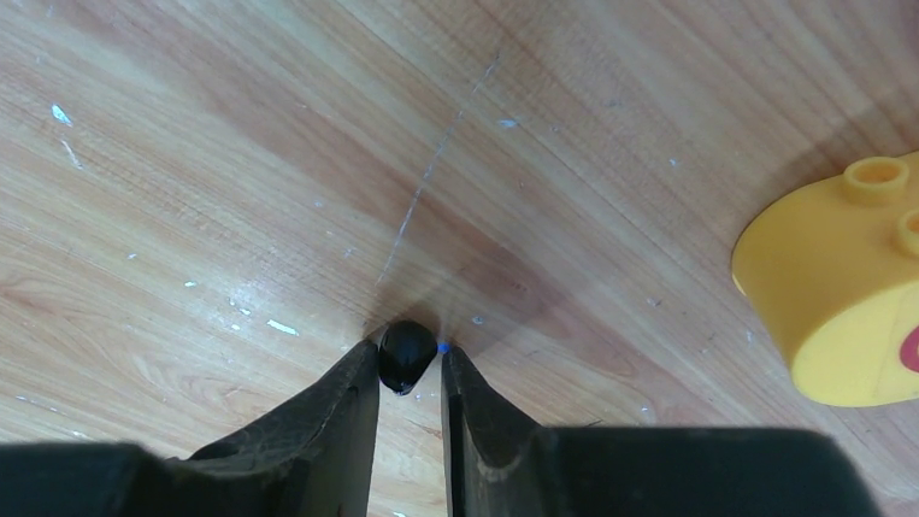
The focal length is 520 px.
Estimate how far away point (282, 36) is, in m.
0.091
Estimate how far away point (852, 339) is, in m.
0.094
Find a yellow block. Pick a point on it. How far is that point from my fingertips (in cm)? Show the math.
Where the fingertips would meet: at (408, 349), depth ≈ 14.9 cm
Yellow block: at (841, 250), depth ≈ 9.5 cm
Ahead = object depth − fingertip depth = 9.5 − 14.9 = -5.4 cm
Right of the fingertips ≈ 8.2 cm
Down from the fingertips ≈ -2.5 cm
Total distance = √(ahead² + right² + down²) = √((-5.4)² + 8.2² + (-2.5)²) = 10.1 cm
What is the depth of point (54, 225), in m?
0.122
